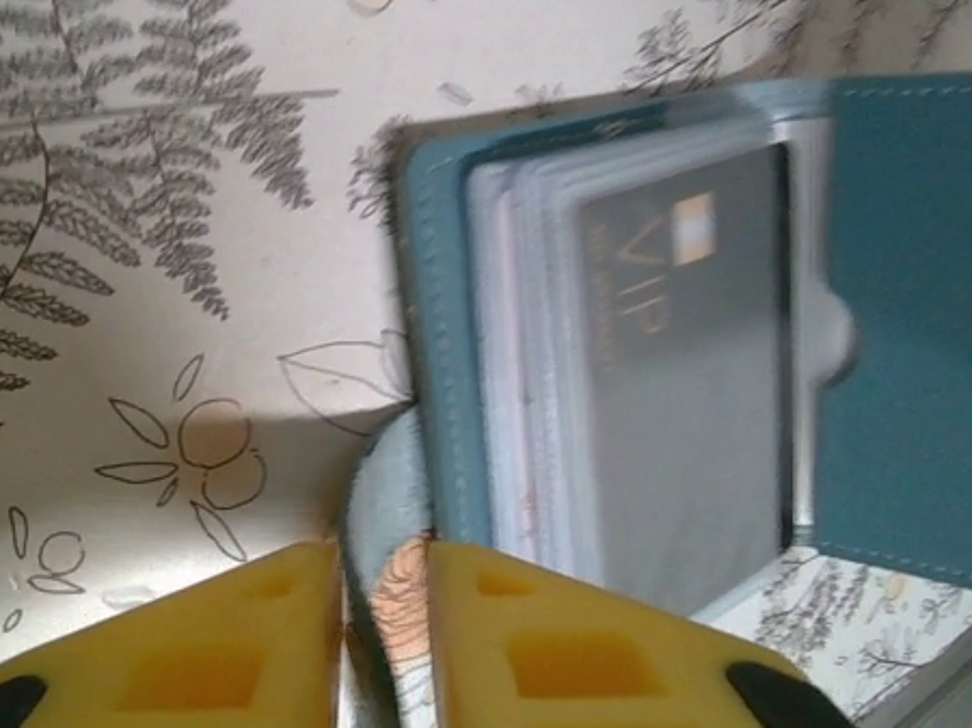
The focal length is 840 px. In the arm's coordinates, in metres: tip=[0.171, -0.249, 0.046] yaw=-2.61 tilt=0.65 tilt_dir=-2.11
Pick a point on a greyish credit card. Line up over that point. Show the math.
Greyish credit card: at (687, 253)
Going straight down, the gripper lands at: (256, 480)
Offset right in the image ≈ 0.078 m
Offset up in the image ≈ 0.027 m
Image right, in the arm's axes = (cos(yaw), sin(yaw)) = (cos(-2.61), sin(-2.61)) = (-0.862, -0.507)
Image up, in the arm's axes = (-sin(yaw), cos(yaw)) = (0.507, -0.862)
Move = offset right × image right + offset up × image up = 0.078 × (-0.862, -0.507) + 0.027 × (0.507, -0.862) = (-0.054, -0.063) m
New position = tip + move = (0.171, -0.249) + (-0.054, -0.063) = (0.117, -0.312) m
Length of the move = √((-0.054)² + (-0.063)²) = 0.083 m
Already lined up (within 0.02 m)? 0.083 ≥ 0.02, so no
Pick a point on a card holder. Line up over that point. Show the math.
Card holder: at (916, 437)
Going straight down, the gripper lands at: (256, 480)
Offset right in the image ≈ 0.124 m
Offset up in the image ≈ -0.010 m (measured in the arm's xy plane; from this camera angle, the point appears above the landing spot)
Image right, in the arm's axes = (cos(yaw), sin(yaw)) = (cos(-2.61), sin(-2.61)) = (-0.862, -0.507)
Image up, in the arm's axes = (-sin(yaw), cos(yaw)) = (0.507, -0.862)
Move = offset right × image right + offset up × image up = 0.124 × (-0.862, -0.507) + (-0.010) × (0.507, -0.862) = (-0.112, -0.054) m
New position = tip + move = (0.171, -0.249) + (-0.112, -0.054) = (0.059, -0.303) m
Length of the move = √((-0.112)² + (-0.054)²) = 0.124 m
Already lined up (within 0.02 m)? 0.124 ≥ 0.02, so no
